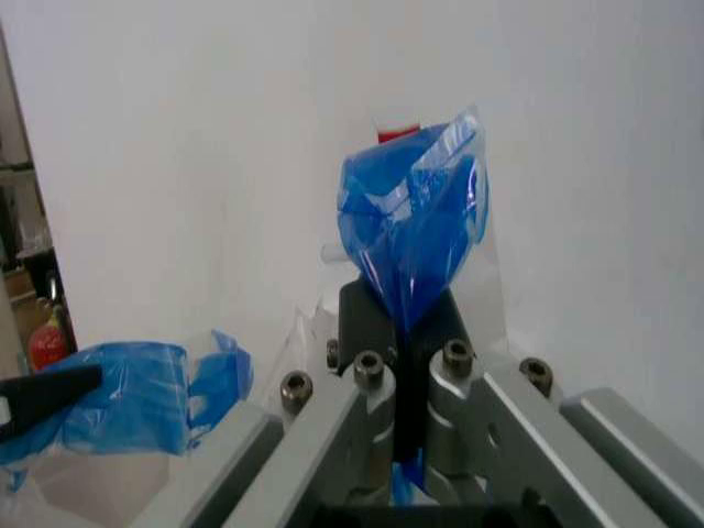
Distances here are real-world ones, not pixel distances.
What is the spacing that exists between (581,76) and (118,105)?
658 millimetres

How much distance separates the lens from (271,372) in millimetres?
563

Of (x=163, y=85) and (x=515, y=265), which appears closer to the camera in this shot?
(x=515, y=265)

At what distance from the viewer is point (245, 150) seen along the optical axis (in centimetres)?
49.7

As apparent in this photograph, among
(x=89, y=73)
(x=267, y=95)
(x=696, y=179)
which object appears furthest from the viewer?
(x=89, y=73)

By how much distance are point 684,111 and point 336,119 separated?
0.333 m

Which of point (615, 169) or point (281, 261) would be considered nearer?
point (615, 169)

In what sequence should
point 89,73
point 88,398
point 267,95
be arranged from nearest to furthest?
point 88,398 → point 267,95 → point 89,73

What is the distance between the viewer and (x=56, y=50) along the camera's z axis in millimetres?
629

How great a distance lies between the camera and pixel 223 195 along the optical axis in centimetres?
53.1

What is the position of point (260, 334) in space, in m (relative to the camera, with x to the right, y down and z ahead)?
(-0.137, 0.079, 0.555)

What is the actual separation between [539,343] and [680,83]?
0.213 m

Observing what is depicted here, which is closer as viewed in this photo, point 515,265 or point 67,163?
point 515,265

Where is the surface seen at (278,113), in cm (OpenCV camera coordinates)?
(-9.0, -15.0, 46.4)

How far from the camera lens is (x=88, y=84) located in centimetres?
60.9

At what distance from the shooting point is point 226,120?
501 millimetres

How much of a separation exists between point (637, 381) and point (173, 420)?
42.2 centimetres

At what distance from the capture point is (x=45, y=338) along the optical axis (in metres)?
0.838

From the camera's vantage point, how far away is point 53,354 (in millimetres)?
831

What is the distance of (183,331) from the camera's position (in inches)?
24.94

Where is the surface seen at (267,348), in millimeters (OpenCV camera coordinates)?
(-124, 94, 554)

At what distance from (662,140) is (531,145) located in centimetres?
10.5

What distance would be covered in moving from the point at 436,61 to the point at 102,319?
748 mm
